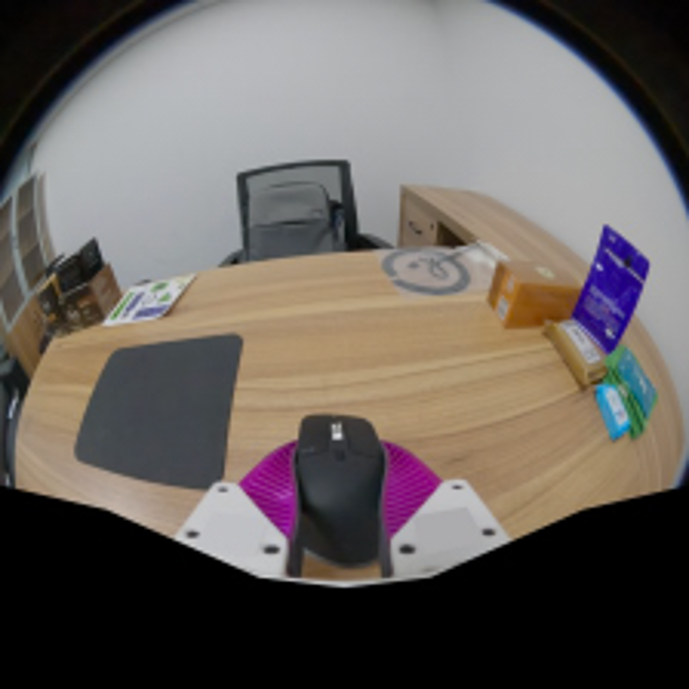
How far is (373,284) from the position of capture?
0.421 m

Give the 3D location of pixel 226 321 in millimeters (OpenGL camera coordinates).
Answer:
(-172, 32, -363)

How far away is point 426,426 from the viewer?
239 mm

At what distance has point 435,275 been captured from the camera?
439 millimetres

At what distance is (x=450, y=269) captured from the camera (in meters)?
0.455

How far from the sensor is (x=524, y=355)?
0.299m

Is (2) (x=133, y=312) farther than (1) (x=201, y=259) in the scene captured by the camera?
No

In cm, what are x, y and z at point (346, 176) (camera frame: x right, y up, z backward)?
(0.4, 61.2, -85.5)

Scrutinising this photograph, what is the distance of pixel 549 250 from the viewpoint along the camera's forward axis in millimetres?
592

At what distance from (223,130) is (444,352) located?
1631 millimetres

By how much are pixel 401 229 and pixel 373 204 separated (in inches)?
16.70

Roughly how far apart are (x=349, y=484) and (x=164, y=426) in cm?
23.5

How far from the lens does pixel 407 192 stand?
103.3cm

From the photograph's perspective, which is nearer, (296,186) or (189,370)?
(189,370)

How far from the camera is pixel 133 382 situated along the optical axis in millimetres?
275

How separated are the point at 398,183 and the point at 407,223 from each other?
1.694 feet

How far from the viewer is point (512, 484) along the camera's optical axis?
18.3 centimetres

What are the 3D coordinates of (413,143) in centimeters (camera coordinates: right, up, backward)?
(40.7, 118.6, -122.3)

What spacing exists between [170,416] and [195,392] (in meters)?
0.043

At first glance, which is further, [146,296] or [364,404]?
[146,296]

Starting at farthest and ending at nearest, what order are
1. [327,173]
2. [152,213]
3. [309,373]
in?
[152,213], [327,173], [309,373]

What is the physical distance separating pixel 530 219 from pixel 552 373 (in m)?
0.955

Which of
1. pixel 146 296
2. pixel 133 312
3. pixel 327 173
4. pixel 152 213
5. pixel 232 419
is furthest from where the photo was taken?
pixel 152 213
